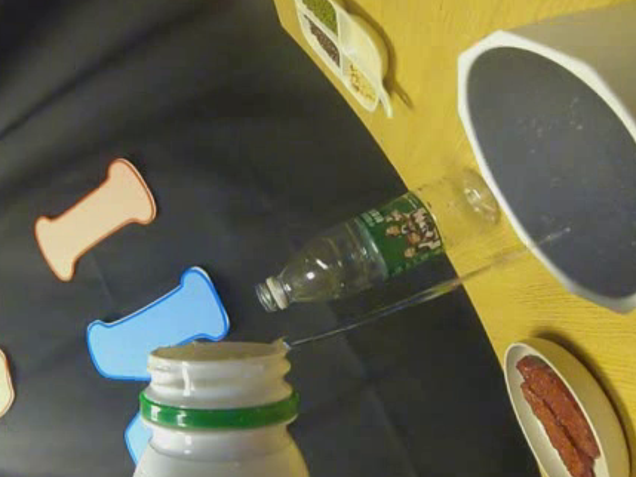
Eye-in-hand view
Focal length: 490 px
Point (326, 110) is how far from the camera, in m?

0.84 m

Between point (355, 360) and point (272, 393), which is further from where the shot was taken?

point (355, 360)

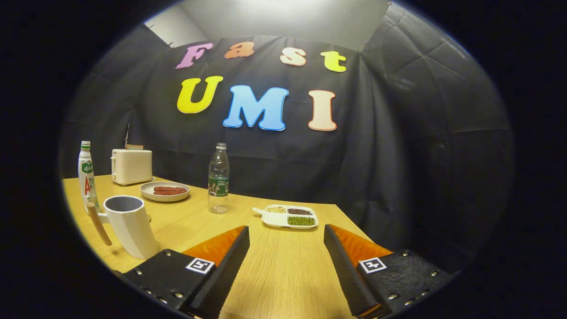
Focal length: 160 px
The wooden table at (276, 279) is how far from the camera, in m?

0.16 m

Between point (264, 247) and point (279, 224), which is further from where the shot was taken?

point (279, 224)

